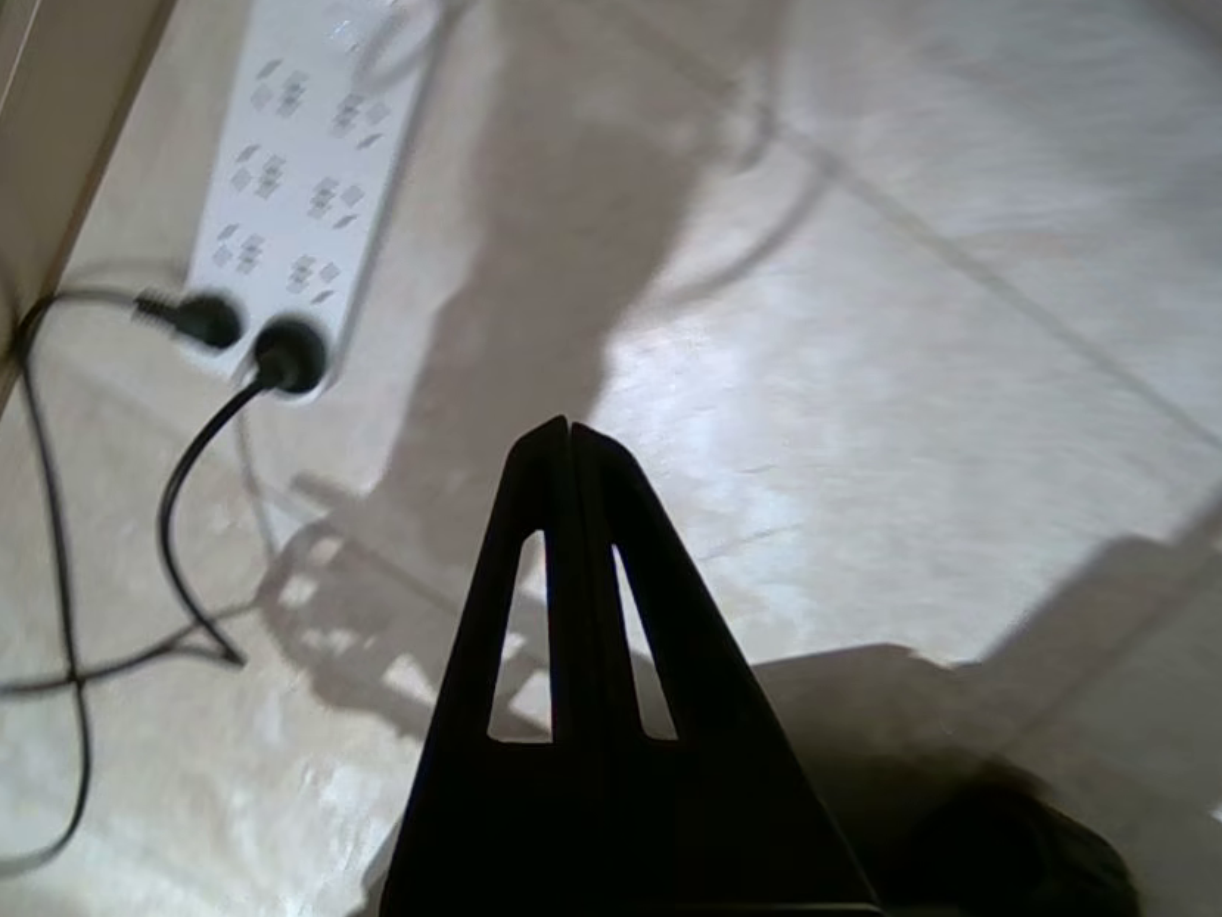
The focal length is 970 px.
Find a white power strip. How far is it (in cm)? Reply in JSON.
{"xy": [345, 11], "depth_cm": 43.8}
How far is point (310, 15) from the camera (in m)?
0.441
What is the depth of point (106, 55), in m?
0.468
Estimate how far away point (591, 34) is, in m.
0.458
